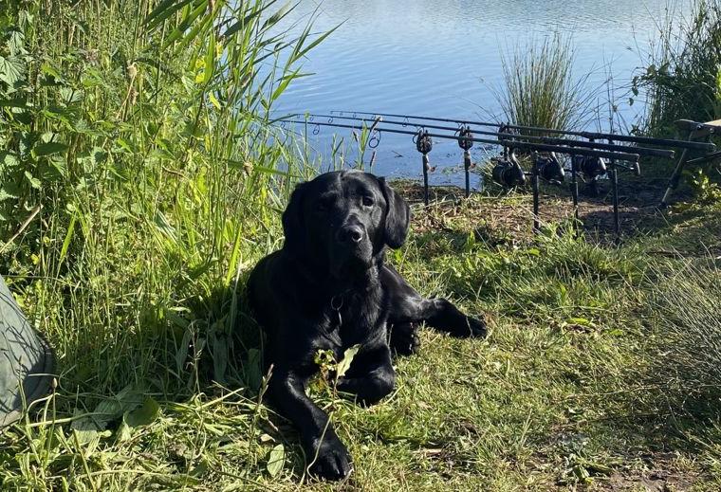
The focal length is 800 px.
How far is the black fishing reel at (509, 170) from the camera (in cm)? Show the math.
Edges: (505, 150), (522, 185)
Actual span: about 32.0 cm
Apparent span = sqrt((522 - 505)^2 + (185 - 150)^2) = 39 px
Depth = focal length * actual span / apparent span = 800 * 32.0 / 39 = 656.4 cm
